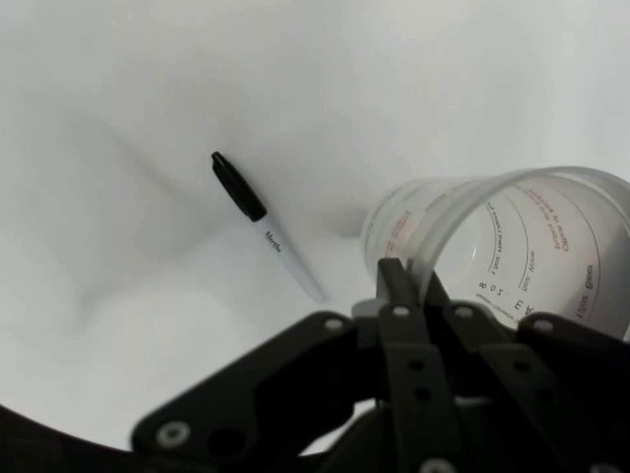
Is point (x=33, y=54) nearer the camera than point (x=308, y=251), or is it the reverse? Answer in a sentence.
Point (x=33, y=54) is nearer.
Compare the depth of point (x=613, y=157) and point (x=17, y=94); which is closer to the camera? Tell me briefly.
Closer: point (x=17, y=94)
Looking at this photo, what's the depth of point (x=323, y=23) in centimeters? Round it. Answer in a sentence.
The depth is 31 centimetres.
